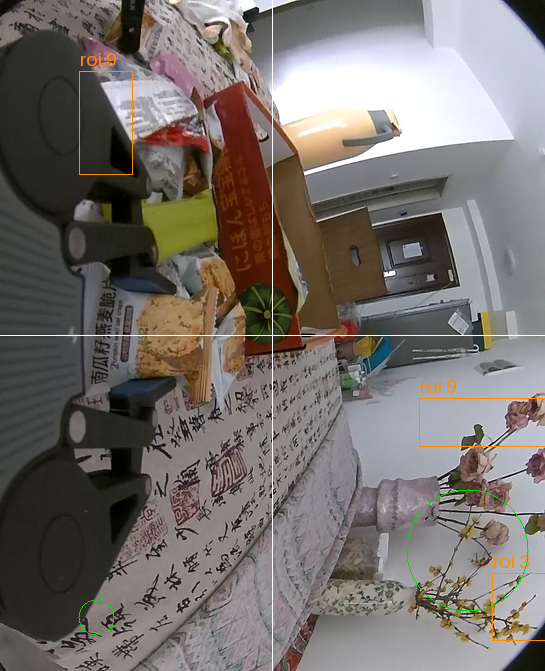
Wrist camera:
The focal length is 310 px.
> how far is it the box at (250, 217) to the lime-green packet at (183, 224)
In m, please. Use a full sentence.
Taking depth into account, the box at (250, 217) and the lime-green packet at (183, 224) are 0.106 m apart.
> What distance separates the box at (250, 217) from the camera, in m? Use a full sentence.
Relative to the camera, the box at (250, 217) sits at a depth of 0.293 m.
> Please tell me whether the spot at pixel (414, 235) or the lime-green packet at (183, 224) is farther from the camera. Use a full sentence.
Ranking the spot at pixel (414, 235) and the lime-green packet at (183, 224) by depth, the farther comes out as the spot at pixel (414, 235).
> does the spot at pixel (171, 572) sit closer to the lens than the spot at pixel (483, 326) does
yep
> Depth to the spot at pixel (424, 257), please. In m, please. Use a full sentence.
In this image, the depth of the spot at pixel (424, 257) is roughly 4.115 m.
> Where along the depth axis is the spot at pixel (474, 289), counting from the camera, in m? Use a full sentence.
The camera sees the spot at pixel (474, 289) at a depth of 3.725 m.
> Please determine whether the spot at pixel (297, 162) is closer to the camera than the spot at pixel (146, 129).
nope
